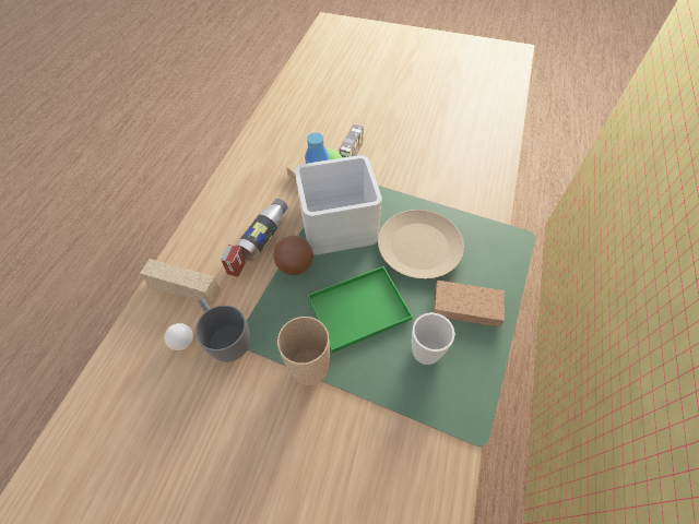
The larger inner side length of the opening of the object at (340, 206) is 0.120 metres.
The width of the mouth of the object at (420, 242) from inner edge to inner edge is 0.154 metres.
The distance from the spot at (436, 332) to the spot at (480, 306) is 0.092 metres.
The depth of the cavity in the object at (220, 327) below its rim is 0.059 metres.
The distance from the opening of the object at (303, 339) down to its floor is 0.102 metres.
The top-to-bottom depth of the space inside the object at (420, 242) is 0.011 metres.
